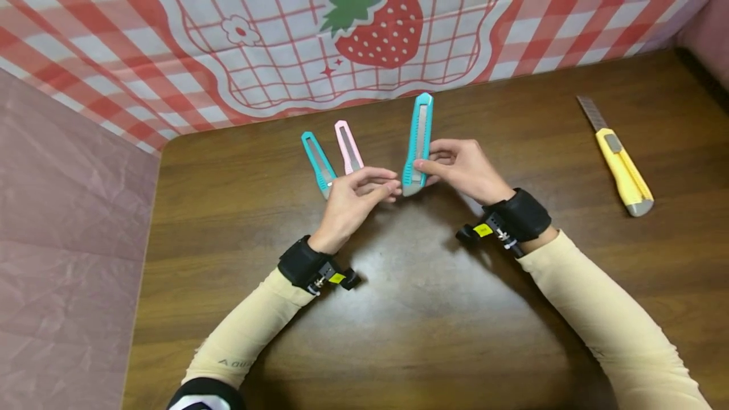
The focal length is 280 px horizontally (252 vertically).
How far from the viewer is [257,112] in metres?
0.53

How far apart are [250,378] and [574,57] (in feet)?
2.56

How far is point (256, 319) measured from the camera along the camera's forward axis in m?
0.34

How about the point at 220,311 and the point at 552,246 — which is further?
the point at 220,311

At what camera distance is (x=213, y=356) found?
0.33 metres

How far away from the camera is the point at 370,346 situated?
1.269 ft

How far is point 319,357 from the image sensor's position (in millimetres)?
389

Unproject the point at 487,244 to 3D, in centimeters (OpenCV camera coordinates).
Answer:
(19.3, 6.7, 41.3)

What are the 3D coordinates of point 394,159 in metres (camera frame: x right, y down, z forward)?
(0.064, -0.088, 0.487)

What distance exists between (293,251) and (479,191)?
0.25 meters

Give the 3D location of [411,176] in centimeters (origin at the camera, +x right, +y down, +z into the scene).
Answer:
(7.7, -4.5, 40.3)

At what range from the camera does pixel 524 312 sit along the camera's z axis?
380mm

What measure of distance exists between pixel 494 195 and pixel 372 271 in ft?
0.69

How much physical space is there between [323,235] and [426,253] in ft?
0.57

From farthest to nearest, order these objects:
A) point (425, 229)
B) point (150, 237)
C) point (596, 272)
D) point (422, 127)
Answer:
point (150, 237)
point (425, 229)
point (422, 127)
point (596, 272)

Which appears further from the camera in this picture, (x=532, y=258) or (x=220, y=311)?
(x=220, y=311)

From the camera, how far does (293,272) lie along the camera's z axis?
1.109ft

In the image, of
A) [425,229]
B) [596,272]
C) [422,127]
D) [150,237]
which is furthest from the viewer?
[150,237]

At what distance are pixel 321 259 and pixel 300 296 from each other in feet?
0.20

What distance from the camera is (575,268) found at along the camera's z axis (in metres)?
0.31

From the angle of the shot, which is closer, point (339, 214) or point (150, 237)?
point (339, 214)

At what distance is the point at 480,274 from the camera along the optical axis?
40.5 centimetres

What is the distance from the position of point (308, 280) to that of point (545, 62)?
0.57 m
